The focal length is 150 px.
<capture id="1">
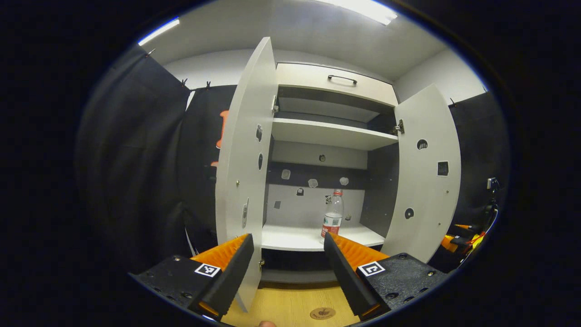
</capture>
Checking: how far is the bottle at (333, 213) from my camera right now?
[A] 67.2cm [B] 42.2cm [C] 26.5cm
[B]
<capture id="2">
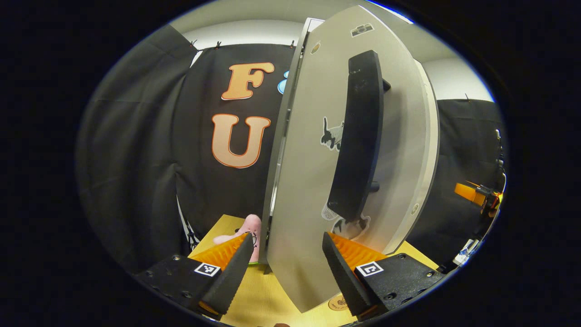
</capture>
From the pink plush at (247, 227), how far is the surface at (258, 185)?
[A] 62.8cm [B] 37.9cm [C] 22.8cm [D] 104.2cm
[B]
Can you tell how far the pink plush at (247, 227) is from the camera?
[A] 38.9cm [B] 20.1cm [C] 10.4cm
[A]
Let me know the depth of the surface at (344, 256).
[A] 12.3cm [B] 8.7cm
[B]
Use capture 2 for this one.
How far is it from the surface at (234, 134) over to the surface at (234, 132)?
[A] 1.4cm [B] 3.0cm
[A]
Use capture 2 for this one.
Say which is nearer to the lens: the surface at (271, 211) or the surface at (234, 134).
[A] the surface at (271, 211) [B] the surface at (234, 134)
[A]
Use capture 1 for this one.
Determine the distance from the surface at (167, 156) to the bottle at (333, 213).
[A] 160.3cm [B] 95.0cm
[B]
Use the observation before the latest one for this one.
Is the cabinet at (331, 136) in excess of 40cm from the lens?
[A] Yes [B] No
[A]
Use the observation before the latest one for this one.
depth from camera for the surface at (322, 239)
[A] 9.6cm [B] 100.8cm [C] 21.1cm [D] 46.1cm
[D]
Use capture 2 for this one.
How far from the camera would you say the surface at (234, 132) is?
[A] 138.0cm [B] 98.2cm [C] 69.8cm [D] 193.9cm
[C]
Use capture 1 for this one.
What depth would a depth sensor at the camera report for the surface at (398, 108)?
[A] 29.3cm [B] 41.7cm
[B]
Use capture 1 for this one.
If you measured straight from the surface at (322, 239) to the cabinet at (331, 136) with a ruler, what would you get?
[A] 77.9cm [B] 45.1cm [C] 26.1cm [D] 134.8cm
[B]
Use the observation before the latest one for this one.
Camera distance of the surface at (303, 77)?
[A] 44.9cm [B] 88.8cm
[A]
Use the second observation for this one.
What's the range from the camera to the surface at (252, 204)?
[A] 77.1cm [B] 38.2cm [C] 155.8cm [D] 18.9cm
[A]
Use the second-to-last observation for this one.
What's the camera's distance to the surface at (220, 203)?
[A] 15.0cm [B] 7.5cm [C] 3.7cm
[A]
